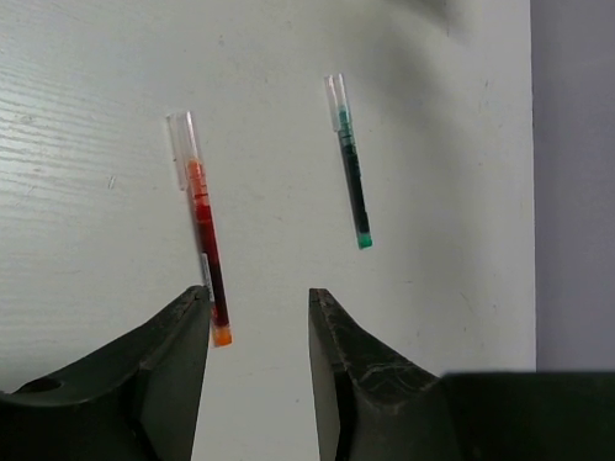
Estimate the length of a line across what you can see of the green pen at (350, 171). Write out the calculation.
Real span ~ 14.1 cm
Endpoints: (333, 76), (365, 248)
Span in the image = sqrt((365 - 333)**2 + (248 - 76)**2) = 175 px
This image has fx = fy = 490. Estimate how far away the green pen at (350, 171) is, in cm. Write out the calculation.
Distance = focal length * real span / span in the image = 490 * 14.1 / 175 = 39.5 cm
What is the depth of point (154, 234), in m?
0.272
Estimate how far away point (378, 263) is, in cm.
42.2
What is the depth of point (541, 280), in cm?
73.5
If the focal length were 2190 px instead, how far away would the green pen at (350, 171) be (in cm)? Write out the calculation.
Distance = focal length * real span / span in the image = 2190 * 14.1 / 175 = 176.5 cm
